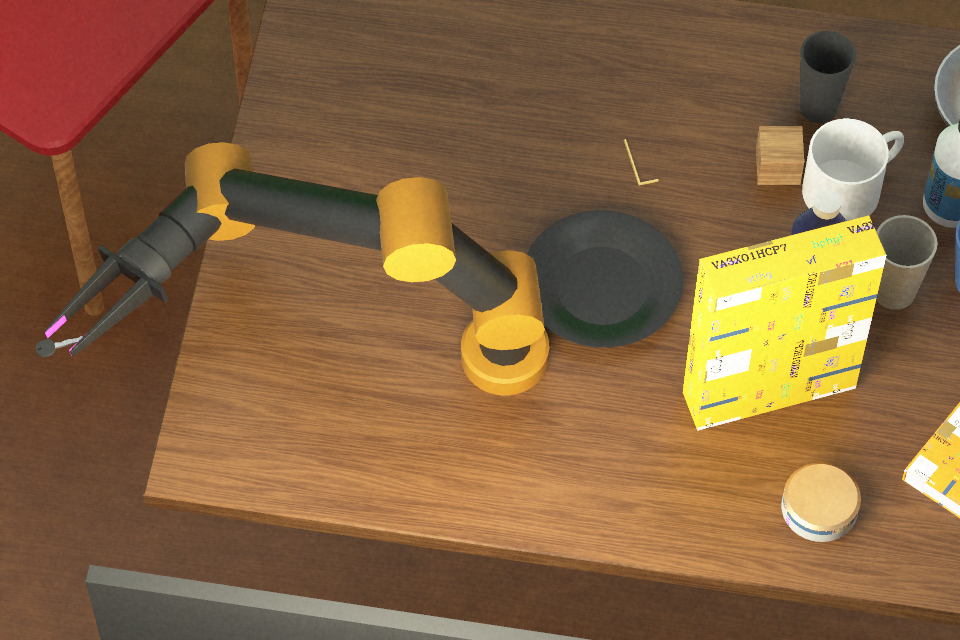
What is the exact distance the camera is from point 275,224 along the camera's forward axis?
3.229m

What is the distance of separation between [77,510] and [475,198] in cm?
101.7

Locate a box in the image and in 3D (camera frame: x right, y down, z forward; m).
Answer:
[781, 321], at (0.323, 0.002, 3.153)

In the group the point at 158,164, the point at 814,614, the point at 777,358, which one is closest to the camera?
the point at 777,358

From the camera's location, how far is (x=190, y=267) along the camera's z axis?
14.480 ft

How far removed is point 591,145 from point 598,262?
0.547 ft

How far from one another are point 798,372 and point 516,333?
0.318 meters

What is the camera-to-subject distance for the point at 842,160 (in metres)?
3.498

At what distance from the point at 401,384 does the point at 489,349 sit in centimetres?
11.7

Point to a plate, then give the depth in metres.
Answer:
(606, 278), 3.414 metres

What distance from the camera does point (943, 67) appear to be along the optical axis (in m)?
3.518

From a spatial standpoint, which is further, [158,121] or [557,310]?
[158,121]

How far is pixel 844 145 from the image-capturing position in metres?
3.472

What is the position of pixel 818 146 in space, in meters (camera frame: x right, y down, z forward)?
(0.397, -0.204, 3.452)

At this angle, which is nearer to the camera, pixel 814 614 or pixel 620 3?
pixel 620 3

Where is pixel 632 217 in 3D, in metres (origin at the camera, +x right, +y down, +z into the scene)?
(0.178, -0.120, 3.436)

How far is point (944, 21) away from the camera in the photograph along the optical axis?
15.251 feet

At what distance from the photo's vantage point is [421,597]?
13.577 ft

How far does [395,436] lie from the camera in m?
3.312
